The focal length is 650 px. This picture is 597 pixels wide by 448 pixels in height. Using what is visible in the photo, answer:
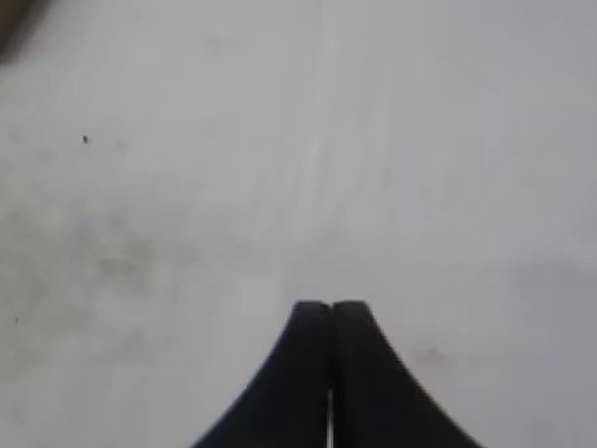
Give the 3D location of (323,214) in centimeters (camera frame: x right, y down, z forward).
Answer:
(1.2, -0.5, 30.9)

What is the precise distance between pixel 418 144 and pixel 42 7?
0.27m

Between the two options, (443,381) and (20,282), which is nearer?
(443,381)

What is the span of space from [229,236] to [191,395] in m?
0.07

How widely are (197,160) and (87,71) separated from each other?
0.10 m

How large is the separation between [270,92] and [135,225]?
105 millimetres

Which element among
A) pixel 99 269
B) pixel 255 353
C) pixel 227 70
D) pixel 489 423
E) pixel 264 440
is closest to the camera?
pixel 264 440

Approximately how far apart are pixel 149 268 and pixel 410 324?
122 millimetres

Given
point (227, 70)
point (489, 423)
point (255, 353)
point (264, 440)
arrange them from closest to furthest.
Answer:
point (264, 440), point (489, 423), point (255, 353), point (227, 70)

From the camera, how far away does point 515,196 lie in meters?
0.30

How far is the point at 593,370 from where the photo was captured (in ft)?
0.82

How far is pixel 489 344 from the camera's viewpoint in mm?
262

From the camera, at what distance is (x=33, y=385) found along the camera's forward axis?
283mm

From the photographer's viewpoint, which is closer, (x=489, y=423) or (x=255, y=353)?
(x=489, y=423)

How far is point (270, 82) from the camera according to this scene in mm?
363

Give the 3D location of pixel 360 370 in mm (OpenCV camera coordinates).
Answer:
(9, 20, 92)

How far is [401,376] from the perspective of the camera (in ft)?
0.30

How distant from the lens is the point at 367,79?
0.35 metres

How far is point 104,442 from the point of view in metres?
0.27

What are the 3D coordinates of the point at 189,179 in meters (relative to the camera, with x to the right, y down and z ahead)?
(-0.056, -0.023, 0.332)

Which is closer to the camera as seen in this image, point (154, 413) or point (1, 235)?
point (154, 413)

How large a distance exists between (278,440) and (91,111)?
328mm

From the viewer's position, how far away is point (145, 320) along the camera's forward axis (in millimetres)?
291
